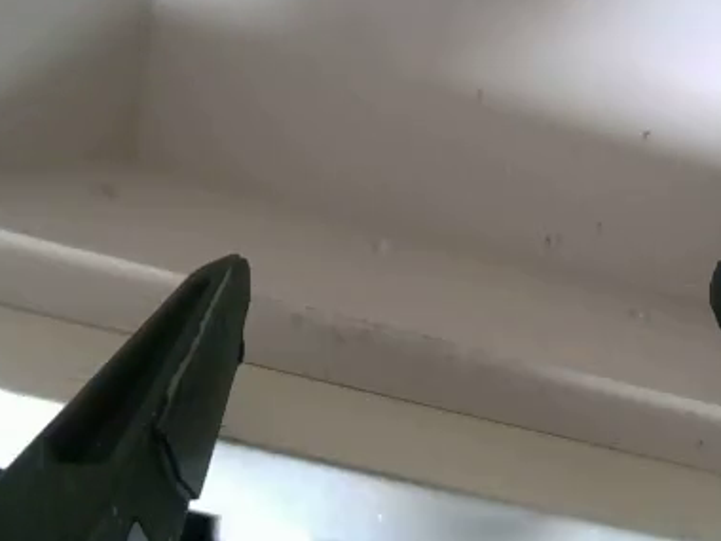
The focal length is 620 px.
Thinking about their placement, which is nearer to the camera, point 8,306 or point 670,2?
point 8,306

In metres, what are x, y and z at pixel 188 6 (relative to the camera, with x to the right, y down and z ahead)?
(-0.074, -0.116, 0.287)

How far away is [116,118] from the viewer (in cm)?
28.6

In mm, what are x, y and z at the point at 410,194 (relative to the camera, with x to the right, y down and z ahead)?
(24, -36, 294)

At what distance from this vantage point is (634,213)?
280 millimetres

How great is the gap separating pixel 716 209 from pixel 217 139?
0.775 feet

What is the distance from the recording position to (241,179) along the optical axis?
0.990ft

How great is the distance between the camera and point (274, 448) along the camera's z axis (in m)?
0.14

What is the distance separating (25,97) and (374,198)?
0.14 m

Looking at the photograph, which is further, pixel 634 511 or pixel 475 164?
pixel 475 164

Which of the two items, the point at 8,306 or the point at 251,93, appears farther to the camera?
the point at 251,93

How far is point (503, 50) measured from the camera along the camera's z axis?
0.899 feet

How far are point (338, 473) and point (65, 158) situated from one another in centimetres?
18.9

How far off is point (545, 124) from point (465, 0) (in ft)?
0.21

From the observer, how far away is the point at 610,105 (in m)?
0.27

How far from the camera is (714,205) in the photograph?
273 millimetres

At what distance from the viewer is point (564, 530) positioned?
130 millimetres

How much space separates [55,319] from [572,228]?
0.707 feet

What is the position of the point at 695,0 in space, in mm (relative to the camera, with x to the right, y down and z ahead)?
(145, -118, 256)

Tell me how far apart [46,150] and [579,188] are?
0.728ft

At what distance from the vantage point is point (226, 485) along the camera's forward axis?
13.9 cm
